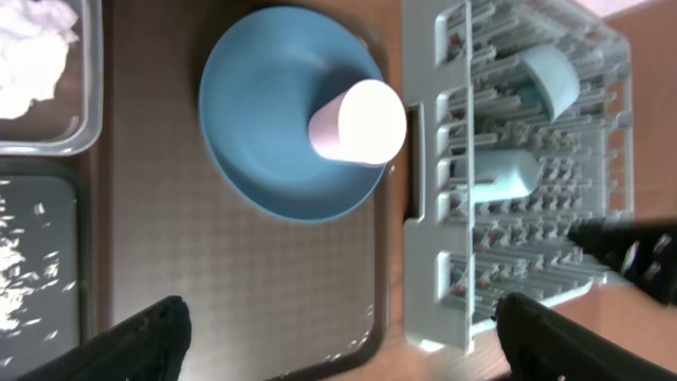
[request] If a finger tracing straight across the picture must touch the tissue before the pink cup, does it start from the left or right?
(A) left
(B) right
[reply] (A)
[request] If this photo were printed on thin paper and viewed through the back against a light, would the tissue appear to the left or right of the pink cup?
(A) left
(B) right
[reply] (B)
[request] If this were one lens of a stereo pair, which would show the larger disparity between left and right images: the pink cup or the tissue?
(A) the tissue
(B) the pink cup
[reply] (A)
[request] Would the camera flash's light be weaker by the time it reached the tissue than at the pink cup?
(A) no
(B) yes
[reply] (A)
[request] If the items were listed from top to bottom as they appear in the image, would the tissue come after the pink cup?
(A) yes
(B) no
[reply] (B)
